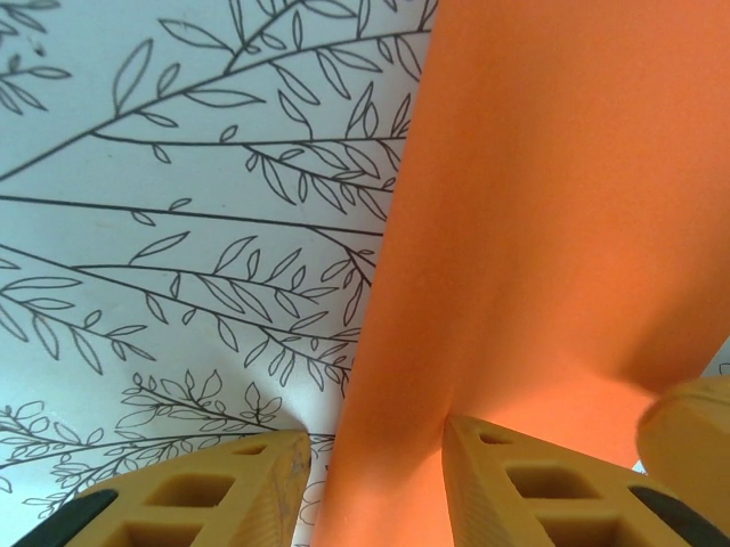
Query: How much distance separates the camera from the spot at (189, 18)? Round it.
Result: 5 cm
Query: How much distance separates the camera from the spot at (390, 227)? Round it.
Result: 7 cm
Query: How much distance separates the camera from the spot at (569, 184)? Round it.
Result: 7 cm
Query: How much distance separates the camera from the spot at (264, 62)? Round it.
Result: 5 cm
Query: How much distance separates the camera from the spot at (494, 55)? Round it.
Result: 6 cm
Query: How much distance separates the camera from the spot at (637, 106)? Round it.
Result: 7 cm
